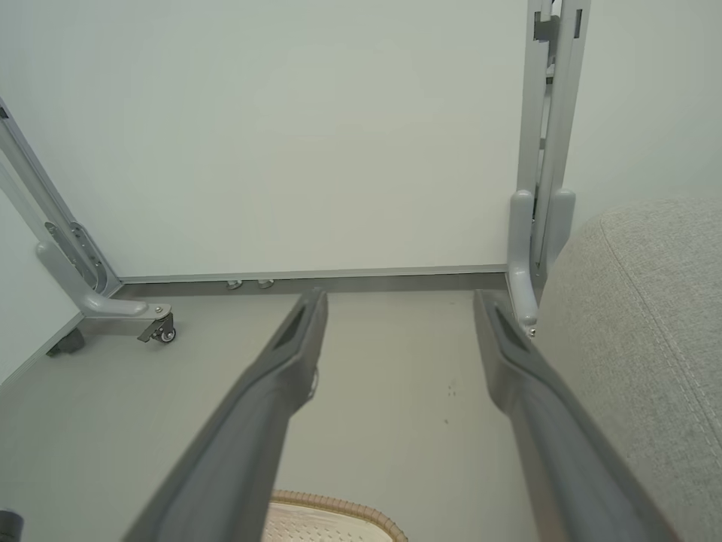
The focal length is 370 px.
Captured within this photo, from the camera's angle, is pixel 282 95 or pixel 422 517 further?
pixel 282 95

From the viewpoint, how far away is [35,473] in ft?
2.081

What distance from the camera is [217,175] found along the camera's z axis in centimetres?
73.5

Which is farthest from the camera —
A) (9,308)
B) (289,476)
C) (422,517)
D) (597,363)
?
(9,308)

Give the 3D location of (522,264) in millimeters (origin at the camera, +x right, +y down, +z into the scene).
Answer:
(309, -12, 690)

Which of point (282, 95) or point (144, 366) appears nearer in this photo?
point (282, 95)

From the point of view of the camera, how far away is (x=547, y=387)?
0.074 meters

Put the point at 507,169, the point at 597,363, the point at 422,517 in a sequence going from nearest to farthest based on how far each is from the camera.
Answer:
the point at 597,363 < the point at 422,517 < the point at 507,169

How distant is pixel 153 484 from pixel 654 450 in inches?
25.86

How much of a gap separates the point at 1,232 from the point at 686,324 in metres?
1.005

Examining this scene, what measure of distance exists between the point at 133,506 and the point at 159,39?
28.56 inches

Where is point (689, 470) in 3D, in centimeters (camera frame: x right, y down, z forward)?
(17.6, 10.8, 18.1)

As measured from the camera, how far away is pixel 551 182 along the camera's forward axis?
0.613 metres

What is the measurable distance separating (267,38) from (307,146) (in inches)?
6.83

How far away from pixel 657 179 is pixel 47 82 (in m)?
1.089

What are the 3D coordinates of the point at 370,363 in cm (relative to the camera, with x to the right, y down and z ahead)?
(1.8, 17.3, 69.0)

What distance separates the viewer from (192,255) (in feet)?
2.859

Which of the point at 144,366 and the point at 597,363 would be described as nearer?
the point at 597,363

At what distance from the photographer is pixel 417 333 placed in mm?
727

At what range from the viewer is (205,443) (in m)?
0.066

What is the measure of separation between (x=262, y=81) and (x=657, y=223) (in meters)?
0.591

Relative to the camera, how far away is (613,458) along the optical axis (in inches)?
2.30

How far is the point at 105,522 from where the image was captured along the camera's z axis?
0.548 meters
